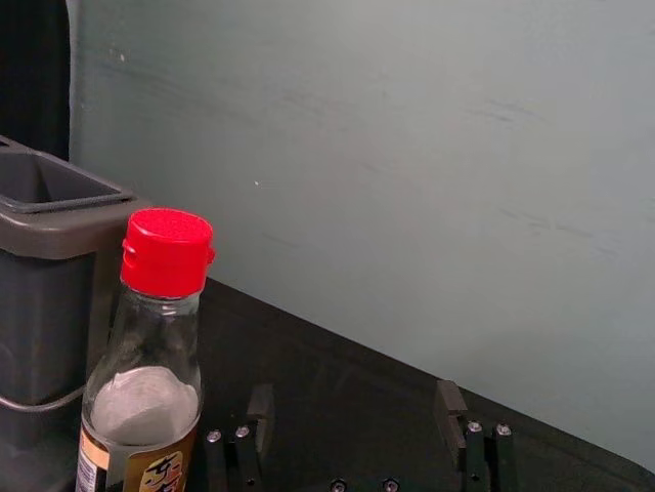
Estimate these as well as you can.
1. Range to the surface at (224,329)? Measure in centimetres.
I'd estimate 37.9 cm.
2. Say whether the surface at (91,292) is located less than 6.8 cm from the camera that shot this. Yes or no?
No
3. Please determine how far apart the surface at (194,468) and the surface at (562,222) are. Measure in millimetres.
589 mm or so.
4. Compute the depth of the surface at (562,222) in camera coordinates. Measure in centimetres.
About 60.3 cm from the camera.
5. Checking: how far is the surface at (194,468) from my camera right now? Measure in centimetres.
It's 24.6 cm away.
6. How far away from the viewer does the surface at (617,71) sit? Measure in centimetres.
Roughly 53.2 cm from the viewpoint.
